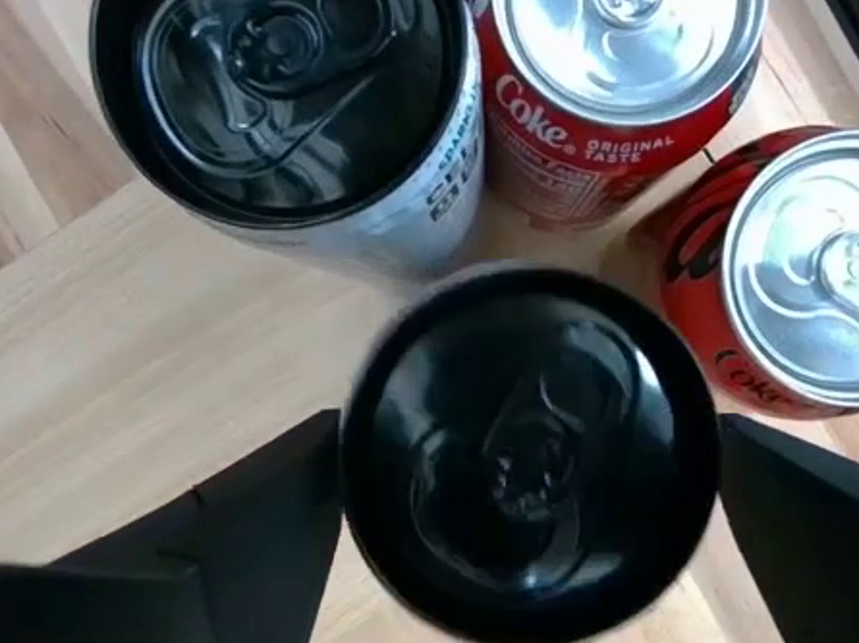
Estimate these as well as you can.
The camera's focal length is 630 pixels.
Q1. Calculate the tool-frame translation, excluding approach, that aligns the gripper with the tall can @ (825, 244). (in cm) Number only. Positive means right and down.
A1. 5.6, -2.8

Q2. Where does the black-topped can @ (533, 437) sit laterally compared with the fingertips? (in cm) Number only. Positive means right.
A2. -0.4

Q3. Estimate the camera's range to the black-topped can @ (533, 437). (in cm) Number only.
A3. 9.1

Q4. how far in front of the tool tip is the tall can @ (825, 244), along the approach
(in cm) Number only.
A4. 2.6

